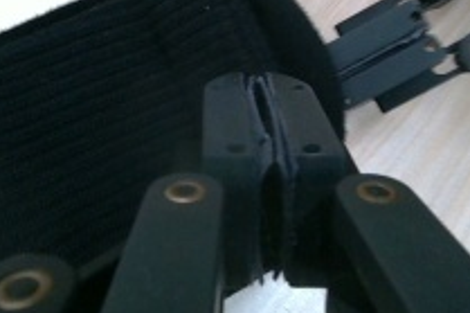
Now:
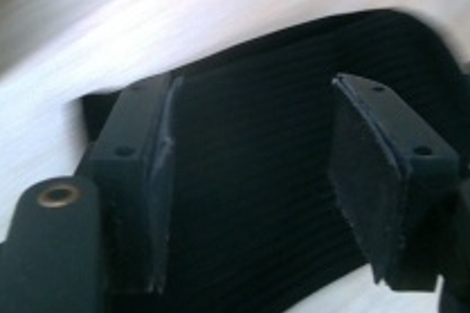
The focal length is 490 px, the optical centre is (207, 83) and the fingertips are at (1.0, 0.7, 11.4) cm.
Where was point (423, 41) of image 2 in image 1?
[268, 2]
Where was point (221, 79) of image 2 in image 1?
out of view
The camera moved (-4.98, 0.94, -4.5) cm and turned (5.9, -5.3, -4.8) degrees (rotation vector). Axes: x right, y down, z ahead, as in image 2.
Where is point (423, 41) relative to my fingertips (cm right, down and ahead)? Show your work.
Match in image 1: (268, 2)
Lens distortion: small
With the camera's turn undone = (268, 2) rotated by (-5.9, 5.3, 4.8) degrees = (318, 60)
Parallax in x = 318 - 423 = -105 px
Pixels from centre = 318 - 207 = 111 px
Depth = (focal length × move right - pixels from centre × move ahead) / parallax = (490 × (-4.98) - 111 × (-4.5)) / (-105) = (-2440.2 - (-499.5)) / (-105) = -1940.7 / (-105) = 18.5 cm
Right of the camera = (x - centre x) × depth / focal length = (423 - 207) × 18.5 / 490 = 8.2 cm
Down from the camera = (y - centre y) × depth / focal length = (41 - 83) × 18.5 / 490 = -1.6 cm
From the fingertips = (right, down, depth) - fingertips = (8.2, -1.6, 18.5) - (1.0, 0.7, 11.4) = (7.2, -2.3, 7.1) cm
Between the fingers? no
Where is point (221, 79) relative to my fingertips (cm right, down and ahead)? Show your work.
Match in image 1: out of view, so can't triangulate
Depth by eye ≈ 16.5 cm
Right of the camera = (x - centre x) × depth / focal length = (221 - 207) × 16.5 / 490 = 0.5 cm
Down from the camera = (y - centre y) × depth / focal length = (79 - 83) × 16.5 / 490 = -0.1 cm
From the fingertips = (right, down, depth) - fingertips = (0.5, -0.1, 16.5) - (1.0, 0.7, 11.4) = (-0.5, -0.8, 5.1) cm
Between the fingers? no
